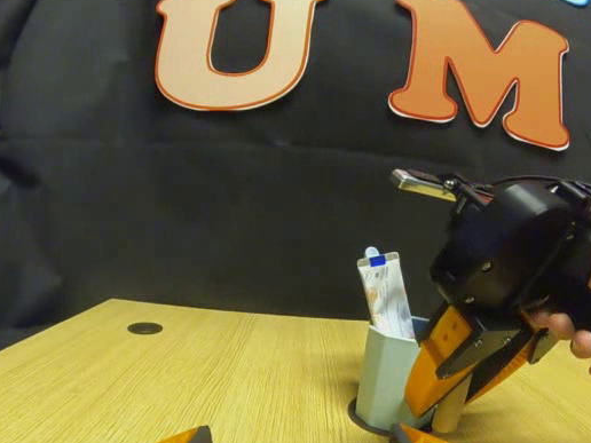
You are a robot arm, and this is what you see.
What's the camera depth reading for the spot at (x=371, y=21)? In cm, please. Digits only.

58

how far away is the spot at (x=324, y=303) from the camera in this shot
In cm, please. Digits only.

69

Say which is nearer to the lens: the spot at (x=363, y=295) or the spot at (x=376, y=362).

spot at (x=376, y=362)

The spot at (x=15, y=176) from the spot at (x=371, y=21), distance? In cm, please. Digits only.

81

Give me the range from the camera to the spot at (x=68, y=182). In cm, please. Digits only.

65

